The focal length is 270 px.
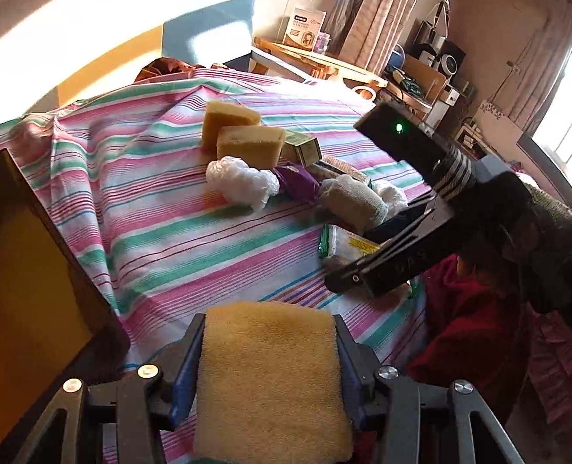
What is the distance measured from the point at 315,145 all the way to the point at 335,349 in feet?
0.85

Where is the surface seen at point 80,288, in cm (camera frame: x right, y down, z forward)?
(-11.4, 3.0, 11.4)

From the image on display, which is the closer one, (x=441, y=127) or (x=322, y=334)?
(x=322, y=334)

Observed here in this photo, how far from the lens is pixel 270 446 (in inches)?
2.80

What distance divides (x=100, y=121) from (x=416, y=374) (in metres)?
0.51

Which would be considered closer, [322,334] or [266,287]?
[322,334]

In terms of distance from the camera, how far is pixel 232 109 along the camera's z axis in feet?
0.99

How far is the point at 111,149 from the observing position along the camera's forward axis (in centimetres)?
26.5

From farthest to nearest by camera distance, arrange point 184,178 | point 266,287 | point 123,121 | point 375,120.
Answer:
point 123,121
point 184,178
point 266,287
point 375,120

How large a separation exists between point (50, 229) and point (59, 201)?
99mm

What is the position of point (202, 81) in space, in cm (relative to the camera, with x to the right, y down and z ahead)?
(-14.3, -27.3, 40.6)

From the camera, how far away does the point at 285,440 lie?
73mm

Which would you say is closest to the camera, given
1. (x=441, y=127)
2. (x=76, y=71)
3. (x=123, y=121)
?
(x=123, y=121)

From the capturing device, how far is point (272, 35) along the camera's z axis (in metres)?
1.18

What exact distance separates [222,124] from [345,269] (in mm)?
223

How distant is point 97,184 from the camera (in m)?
0.23

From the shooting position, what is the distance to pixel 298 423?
0.254 feet

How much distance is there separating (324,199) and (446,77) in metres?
2.56

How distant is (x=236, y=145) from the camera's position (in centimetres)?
27.3

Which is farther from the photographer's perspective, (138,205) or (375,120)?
(138,205)

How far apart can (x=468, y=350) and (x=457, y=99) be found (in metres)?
2.80

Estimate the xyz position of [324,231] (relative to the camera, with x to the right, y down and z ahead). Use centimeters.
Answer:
(3.8, -0.1, 26.3)

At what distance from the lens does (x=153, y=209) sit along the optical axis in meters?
0.23
